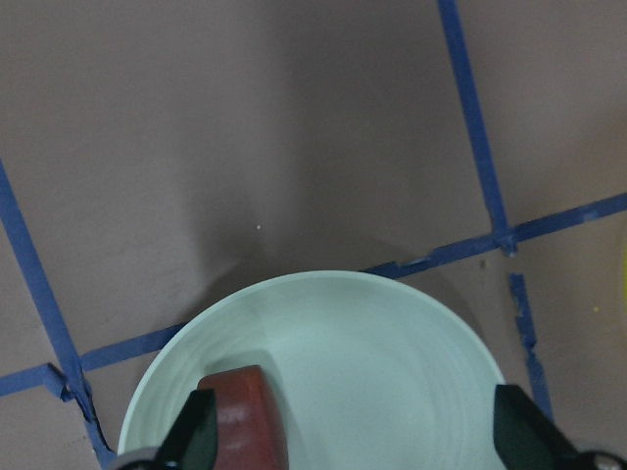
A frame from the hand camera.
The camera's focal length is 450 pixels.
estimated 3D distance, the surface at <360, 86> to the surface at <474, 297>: 0.13 meters
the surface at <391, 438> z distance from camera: 0.25 meters
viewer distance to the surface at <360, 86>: 0.23 meters
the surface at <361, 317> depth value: 0.24 meters
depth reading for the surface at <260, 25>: 0.22 meters
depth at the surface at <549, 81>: 0.24 meters
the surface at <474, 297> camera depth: 0.25 meters
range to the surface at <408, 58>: 0.23 meters
